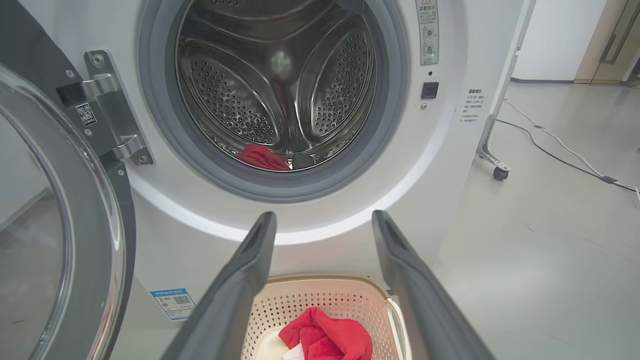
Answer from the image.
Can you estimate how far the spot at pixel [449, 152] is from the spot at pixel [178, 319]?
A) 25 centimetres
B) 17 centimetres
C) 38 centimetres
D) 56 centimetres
D
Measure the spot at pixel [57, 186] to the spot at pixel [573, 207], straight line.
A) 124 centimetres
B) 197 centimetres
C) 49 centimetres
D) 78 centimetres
A
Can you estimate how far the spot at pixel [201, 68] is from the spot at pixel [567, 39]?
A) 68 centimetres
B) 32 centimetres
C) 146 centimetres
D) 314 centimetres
D
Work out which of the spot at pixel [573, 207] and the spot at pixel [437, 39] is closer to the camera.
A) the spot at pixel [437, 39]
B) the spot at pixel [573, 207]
A
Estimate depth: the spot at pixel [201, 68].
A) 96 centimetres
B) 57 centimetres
B
